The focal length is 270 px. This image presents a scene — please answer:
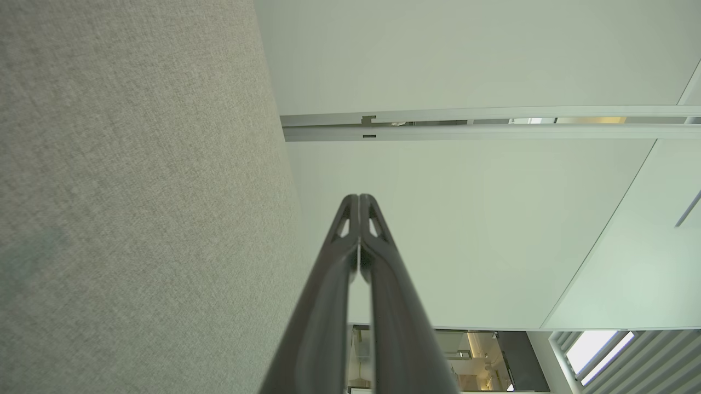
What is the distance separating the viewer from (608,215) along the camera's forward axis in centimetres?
76.3

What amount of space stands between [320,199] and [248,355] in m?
0.569

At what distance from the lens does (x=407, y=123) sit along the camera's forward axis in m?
0.679

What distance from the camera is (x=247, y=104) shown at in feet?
0.908

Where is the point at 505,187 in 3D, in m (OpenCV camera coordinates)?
(0.433, -0.002, 0.738)

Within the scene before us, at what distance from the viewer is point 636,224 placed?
776mm

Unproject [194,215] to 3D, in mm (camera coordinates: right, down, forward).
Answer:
(-114, 20, 193)

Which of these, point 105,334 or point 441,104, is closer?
point 105,334

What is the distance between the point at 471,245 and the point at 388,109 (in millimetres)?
526

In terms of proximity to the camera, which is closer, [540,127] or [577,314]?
[540,127]

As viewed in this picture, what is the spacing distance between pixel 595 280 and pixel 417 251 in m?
0.657

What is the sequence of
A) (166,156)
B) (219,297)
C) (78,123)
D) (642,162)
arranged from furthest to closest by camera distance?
1. (642,162)
2. (219,297)
3. (166,156)
4. (78,123)

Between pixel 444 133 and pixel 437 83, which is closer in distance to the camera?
pixel 437 83

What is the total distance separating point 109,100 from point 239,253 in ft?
0.525

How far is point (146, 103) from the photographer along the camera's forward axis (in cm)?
15.5

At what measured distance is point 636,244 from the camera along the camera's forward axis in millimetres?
817

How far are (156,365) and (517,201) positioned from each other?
85.0 cm

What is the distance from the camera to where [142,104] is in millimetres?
152

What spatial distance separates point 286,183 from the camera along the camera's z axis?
15.31 inches

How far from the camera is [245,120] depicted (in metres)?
0.268

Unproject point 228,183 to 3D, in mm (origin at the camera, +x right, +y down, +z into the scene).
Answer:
(-109, -5, 237)

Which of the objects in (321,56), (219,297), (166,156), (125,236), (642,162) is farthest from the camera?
(642,162)
